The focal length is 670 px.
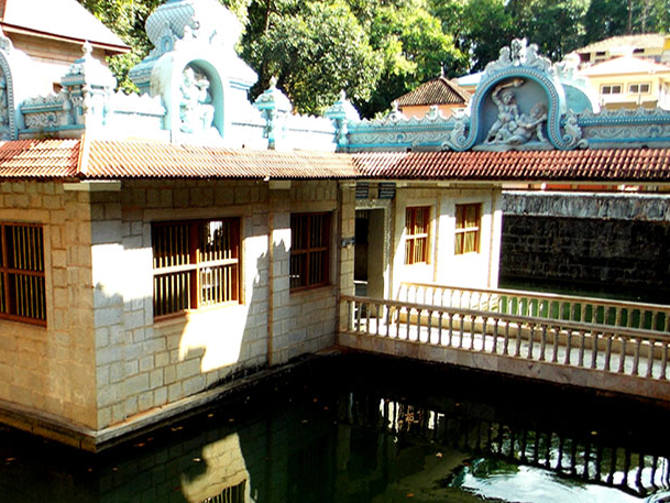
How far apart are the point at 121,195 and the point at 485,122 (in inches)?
225

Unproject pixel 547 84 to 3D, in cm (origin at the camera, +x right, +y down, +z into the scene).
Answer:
(301, -240, 1000)

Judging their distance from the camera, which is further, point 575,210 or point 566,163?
point 575,210

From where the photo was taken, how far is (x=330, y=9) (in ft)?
83.0

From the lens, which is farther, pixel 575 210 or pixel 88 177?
pixel 575 210

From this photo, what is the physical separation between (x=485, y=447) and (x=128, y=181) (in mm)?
5743

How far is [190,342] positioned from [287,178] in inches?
106

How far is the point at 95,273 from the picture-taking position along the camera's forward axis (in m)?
7.65

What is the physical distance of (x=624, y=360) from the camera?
1012 cm

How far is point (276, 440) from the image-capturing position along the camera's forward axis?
897 cm

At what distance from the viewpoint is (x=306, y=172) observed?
10.0 m

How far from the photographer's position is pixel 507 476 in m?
8.35

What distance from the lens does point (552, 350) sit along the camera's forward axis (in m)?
11.1

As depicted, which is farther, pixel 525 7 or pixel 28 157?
pixel 525 7

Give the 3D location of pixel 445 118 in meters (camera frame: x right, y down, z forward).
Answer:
(1.72, -2.12, 10.92)

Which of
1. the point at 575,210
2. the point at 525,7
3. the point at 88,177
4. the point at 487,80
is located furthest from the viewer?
the point at 525,7

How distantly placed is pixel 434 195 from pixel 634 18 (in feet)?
145

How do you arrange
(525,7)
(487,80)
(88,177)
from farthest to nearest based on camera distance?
1. (525,7)
2. (487,80)
3. (88,177)

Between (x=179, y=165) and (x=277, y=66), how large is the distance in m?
18.5

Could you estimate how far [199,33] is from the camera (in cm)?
880

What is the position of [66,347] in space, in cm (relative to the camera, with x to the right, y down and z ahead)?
(-333, 119, 804)

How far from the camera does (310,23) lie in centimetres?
2504

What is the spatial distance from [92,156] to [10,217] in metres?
2.31
